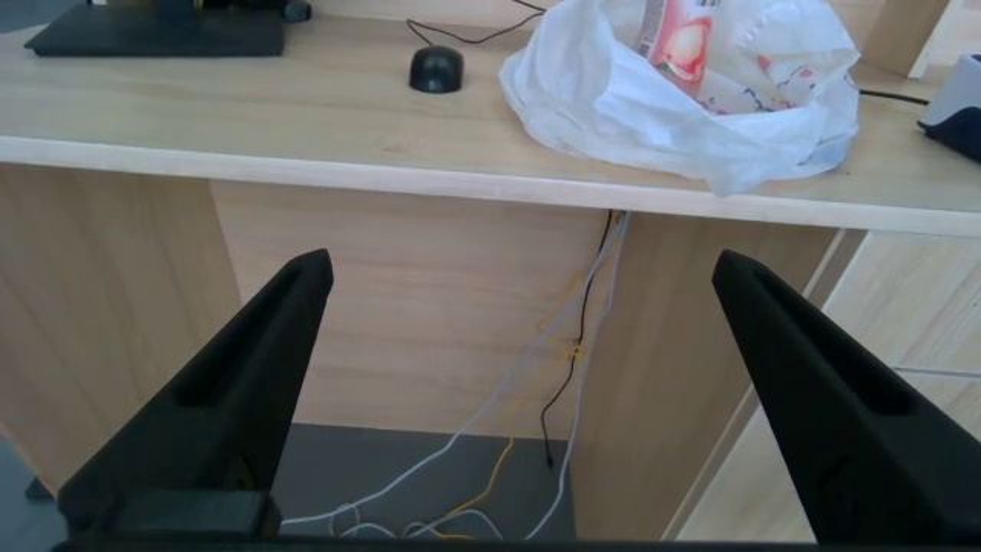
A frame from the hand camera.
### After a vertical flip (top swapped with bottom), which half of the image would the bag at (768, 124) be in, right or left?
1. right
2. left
1.

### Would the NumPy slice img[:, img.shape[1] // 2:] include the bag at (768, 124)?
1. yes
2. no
1.

